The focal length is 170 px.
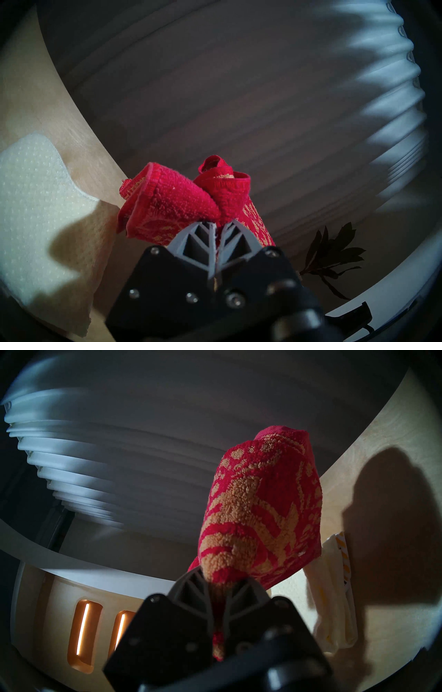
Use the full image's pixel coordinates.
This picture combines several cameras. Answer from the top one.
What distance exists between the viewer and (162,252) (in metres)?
0.076

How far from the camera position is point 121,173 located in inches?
14.17

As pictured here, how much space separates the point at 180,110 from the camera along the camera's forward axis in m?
0.829

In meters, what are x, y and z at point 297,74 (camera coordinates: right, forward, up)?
(0.419, 0.819, 0.505)

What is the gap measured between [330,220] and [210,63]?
137.7 cm

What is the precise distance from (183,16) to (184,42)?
12.1 cm

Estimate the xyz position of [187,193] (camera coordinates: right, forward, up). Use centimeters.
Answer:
(-2.1, 11.1, -1.5)

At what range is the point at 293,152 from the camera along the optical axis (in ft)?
3.203

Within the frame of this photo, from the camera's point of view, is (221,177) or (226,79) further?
(226,79)

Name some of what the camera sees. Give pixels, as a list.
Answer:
- cream towel (36, 202)

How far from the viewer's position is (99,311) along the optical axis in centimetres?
16.8

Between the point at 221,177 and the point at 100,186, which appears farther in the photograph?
the point at 100,186

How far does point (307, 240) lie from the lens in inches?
50.69

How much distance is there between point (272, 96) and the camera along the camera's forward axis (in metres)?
0.846

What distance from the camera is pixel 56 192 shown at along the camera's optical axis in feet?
0.512

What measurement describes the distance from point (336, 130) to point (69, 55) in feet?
5.024

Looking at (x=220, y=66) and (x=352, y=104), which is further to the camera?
(x=352, y=104)

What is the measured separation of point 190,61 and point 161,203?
0.832 m
